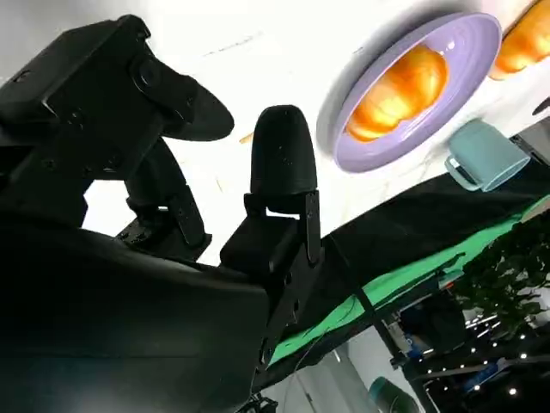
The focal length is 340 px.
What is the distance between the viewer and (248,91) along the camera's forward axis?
0.836 feet

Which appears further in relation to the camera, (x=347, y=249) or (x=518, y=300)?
(x=518, y=300)

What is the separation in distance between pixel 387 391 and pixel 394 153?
3.658 ft

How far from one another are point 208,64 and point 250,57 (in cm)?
3.1

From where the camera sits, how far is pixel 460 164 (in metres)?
0.54

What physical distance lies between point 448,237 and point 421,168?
0.40 meters

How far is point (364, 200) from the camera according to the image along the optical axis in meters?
0.56

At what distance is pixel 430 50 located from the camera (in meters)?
0.29

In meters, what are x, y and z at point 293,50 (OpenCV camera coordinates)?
(0.013, -0.116, 0.244)

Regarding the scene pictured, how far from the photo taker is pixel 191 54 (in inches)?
8.24

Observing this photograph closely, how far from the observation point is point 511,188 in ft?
3.07

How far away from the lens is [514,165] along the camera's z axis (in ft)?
1.56

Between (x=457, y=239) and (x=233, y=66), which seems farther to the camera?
(x=457, y=239)

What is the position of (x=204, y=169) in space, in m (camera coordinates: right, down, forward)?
(-0.063, -0.036, 0.303)

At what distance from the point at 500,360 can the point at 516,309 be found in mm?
2638

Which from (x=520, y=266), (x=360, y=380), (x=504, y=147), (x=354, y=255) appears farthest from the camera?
(x=520, y=266)

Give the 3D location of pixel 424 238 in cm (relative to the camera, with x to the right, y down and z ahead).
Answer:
(39.3, 7.7, 88.6)

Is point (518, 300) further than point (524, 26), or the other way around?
point (518, 300)

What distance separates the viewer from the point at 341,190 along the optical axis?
1.575 feet

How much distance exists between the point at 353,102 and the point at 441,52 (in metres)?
0.12

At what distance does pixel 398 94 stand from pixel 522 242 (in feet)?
12.74

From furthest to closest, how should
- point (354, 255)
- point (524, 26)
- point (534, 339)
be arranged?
point (534, 339), point (354, 255), point (524, 26)

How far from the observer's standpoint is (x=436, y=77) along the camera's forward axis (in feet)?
0.96
